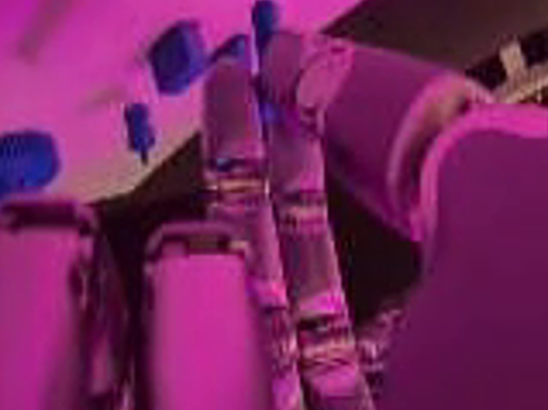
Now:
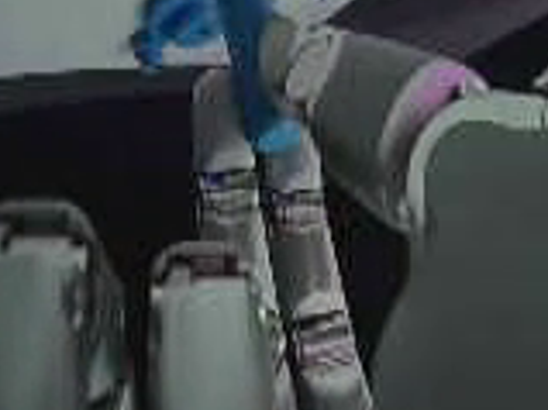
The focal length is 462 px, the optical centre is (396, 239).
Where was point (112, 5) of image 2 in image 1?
out of view
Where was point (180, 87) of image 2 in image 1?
hidden
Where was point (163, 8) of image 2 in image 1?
out of view
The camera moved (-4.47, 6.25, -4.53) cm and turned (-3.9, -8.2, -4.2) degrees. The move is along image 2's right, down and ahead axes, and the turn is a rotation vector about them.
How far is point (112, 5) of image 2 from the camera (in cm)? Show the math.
Match in image 1: out of view, so can't triangulate
Depth ≈ 21.9 cm
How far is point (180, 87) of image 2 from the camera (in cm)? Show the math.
Match in image 1: hidden, so can't triangulate
Depth ≈ 35.8 cm
